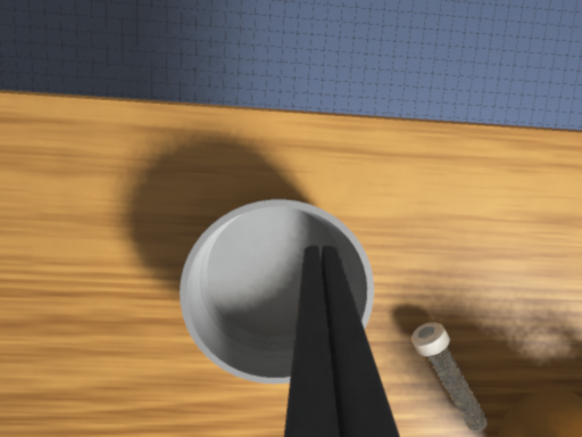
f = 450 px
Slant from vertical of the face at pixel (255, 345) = 10°
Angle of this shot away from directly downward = 12°
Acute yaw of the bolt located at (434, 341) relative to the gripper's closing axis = 58°
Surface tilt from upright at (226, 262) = 90°
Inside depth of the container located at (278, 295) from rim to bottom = 4 centimetres
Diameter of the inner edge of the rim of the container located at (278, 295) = 11 centimetres
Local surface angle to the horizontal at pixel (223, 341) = 81°
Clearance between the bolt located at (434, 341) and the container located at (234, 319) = 6 centimetres
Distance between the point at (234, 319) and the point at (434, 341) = 14 centimetres
